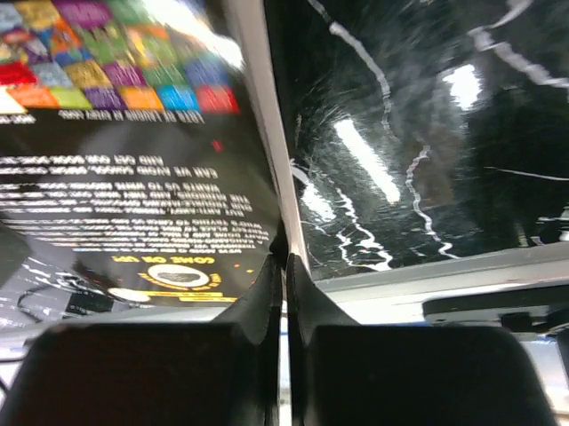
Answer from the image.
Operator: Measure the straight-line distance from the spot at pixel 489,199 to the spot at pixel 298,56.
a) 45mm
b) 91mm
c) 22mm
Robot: b)
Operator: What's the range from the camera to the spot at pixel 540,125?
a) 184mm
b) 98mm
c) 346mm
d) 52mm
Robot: b)
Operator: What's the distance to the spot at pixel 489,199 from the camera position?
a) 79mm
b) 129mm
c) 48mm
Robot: b)
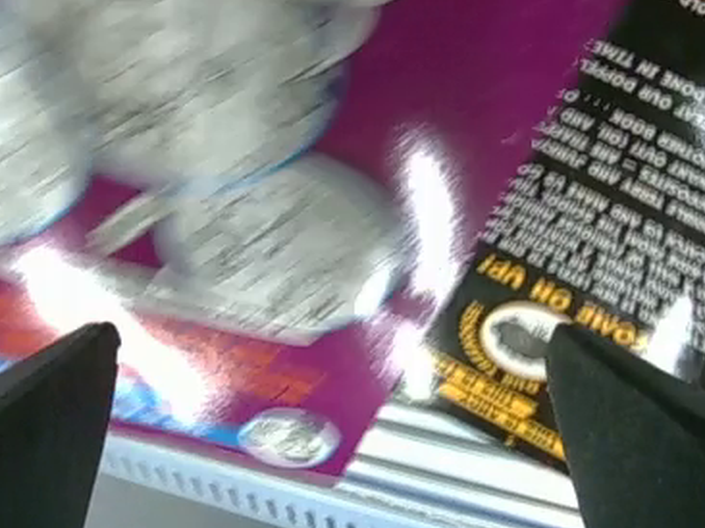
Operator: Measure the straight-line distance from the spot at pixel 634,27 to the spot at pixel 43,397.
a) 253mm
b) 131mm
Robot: b)
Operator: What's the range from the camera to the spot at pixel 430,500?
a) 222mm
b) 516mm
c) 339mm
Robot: c)
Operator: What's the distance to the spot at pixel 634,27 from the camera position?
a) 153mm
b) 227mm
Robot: a)
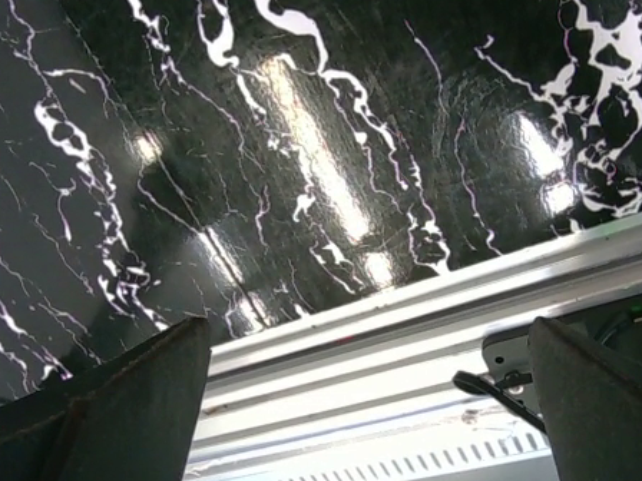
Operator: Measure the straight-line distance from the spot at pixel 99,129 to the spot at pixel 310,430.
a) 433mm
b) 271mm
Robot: b)
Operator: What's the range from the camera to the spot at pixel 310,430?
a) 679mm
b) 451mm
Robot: b)
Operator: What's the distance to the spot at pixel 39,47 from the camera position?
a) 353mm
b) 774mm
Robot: a)
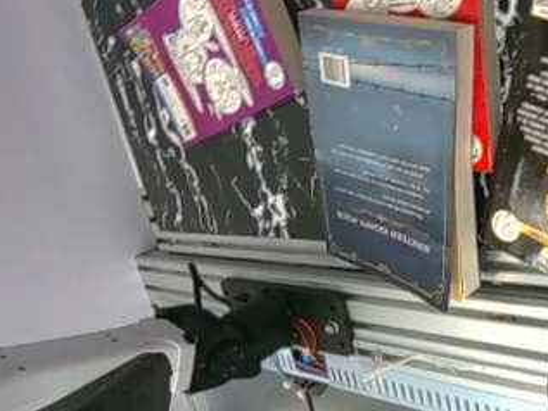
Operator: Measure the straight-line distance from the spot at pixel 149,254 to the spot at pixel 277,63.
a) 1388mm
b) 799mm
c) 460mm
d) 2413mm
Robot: c)
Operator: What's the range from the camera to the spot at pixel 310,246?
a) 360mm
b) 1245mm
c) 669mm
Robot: c)
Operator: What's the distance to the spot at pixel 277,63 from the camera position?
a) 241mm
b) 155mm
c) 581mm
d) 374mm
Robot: c)
